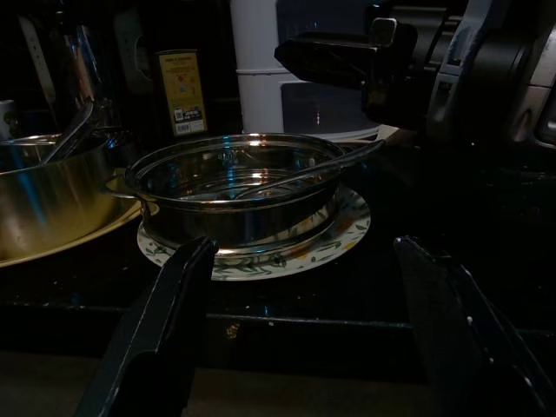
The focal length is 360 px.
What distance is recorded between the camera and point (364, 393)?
0.778ft

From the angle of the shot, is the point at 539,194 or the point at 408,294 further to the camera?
the point at 539,194

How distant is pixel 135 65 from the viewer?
0.543 metres

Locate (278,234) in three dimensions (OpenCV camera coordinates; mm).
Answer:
(-3, 20, 242)

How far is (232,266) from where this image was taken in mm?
242

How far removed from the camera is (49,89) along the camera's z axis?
1.684 feet

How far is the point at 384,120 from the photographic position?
8.22 inches

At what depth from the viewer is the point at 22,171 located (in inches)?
10.62

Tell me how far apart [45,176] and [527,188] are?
1.442 ft

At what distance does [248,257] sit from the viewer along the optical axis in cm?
24.2

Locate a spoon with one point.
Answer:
(304,168)

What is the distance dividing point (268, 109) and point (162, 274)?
17.51 inches

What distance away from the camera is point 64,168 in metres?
0.288

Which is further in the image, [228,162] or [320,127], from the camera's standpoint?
[320,127]

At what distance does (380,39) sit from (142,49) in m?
0.496

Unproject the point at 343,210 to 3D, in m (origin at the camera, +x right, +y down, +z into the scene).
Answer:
(0.051, 0.005, 0.295)

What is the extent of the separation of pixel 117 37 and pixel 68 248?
36.6cm

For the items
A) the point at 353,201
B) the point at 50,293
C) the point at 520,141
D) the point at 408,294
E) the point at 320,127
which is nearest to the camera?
the point at 408,294
